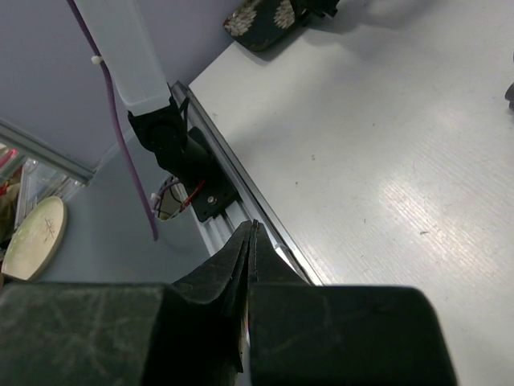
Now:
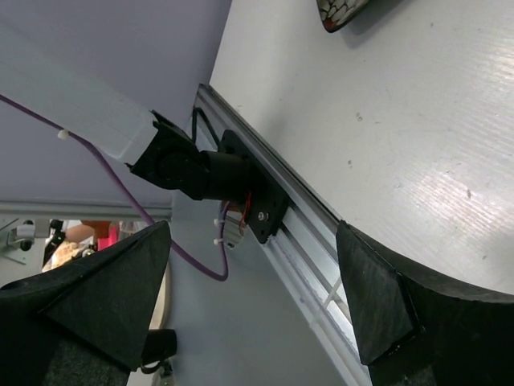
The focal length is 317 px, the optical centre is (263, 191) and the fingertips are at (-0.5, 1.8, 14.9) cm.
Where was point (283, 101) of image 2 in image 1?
[257, 127]
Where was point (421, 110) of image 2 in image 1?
[353, 168]
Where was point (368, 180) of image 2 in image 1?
[305, 198]
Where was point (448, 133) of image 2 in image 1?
[364, 185]
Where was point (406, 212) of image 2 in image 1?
[324, 223]
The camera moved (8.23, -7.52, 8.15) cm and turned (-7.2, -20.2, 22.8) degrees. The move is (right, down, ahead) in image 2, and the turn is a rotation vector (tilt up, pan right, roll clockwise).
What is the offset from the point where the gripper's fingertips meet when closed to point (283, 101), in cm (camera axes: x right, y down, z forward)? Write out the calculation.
Same point in image 1: (257, 127)
Lens distortion: small
With the camera's turn undone = (257, 127) rotated by (7.2, 20.2, -22.8) degrees = (336, 66)
Parallax in x = 336 − 283 = 53 px
Pixels from centre = 336 − 263 = 73 px
Depth = (focal length × move right − pixels from centre × move ahead) ÷ parallax = (317 × 8.23 − 73 × 8.15) ÷ 53 = (2608.91 − 594.95) ÷ 53 = 2013.96 ÷ 53 = 38.0 cm
Right of the camera = (x − centre x) × depth ÷ focal length = (283 − 263) × 38.0 ÷ 317 = 2.4 cm
Down from the camera = (y − centre y) × depth ÷ focal length = (101 − 191) × 38.0 ÷ 317 = -10.8 cm
Offset = (right, down, depth) − fingertips = (2.4, -10.8, 38.0) − (-0.5, 1.8, 14.9) = (2.9, -12.6, 23.1) cm
Between the fingers? no
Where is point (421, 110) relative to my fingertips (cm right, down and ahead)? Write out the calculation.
Same point in image 1: (353, 168)
Lens distortion: small
With the camera's turn undone = (353, 168) rotated by (7.2, 20.2, -22.8) degrees = (465, 54)
Parallax in y = 54 − 110 = -56 px
Pixels from centre = 54 − 191 = -137 px
Depth = (focal length × move down − pixels from centre × move ahead) ÷ parallax = (317 × (-7.52) − (-137) × 8.15) ÷ (-56) = (-2383.84 − (-1116.55)) ÷ (-56) = -1267.29 ÷ (-56) = 22.6 cm
Right of the camera = (x − centre x) × depth ÷ focal length = (421 − 263) × 22.6 ÷ 317 = 11.3 cm
Down from the camera = (y − centre y) × depth ÷ focal length = (110 − 191) × 22.6 ÷ 317 = -5.8 cm
Offset = (right, down, depth) − fingertips = (11.3, -5.8, 22.6) − (-0.5, 1.8, 14.9) = (11.8, -7.6, 7.7) cm
Between the fingers? no
